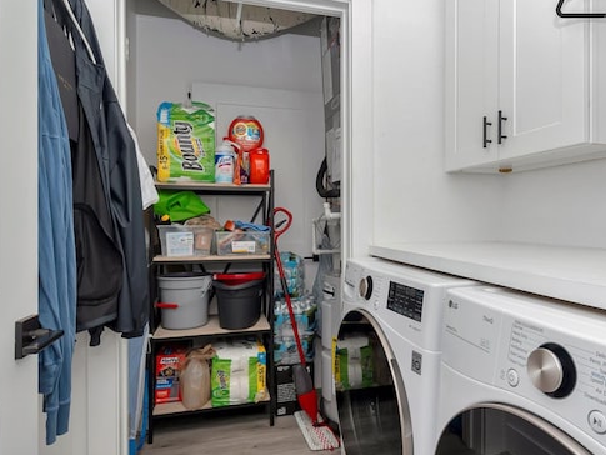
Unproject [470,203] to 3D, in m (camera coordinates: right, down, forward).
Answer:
(0.74, -0.11, 1.65)

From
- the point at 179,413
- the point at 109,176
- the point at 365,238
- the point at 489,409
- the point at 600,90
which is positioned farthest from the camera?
the point at 179,413

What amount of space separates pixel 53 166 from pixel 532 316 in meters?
1.03

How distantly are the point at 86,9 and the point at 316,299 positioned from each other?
1827 millimetres

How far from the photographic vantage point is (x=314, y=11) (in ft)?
5.11

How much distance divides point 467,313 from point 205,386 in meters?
1.82

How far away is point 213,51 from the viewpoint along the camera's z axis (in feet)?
8.48

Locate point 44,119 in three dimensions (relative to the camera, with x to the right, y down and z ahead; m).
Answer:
(-0.57, -0.24, 0.90)

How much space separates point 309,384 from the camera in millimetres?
2210

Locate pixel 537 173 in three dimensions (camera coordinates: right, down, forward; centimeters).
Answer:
(96, -22, 149)

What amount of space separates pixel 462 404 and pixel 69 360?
0.90 meters

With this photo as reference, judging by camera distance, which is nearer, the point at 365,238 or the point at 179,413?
the point at 365,238

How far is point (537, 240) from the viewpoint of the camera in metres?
1.49

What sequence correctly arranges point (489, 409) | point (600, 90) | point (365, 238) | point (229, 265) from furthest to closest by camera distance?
point (229, 265)
point (365, 238)
point (600, 90)
point (489, 409)

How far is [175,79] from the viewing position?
8.30 feet

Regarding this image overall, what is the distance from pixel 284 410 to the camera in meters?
2.27

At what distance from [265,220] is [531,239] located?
4.78 ft

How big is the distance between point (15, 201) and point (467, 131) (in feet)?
4.59

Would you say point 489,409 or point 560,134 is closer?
point 489,409

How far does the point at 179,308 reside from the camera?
2.17 meters

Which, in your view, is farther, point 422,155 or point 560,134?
point 422,155

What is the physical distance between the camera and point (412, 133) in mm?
1587

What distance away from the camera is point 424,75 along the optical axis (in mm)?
1591
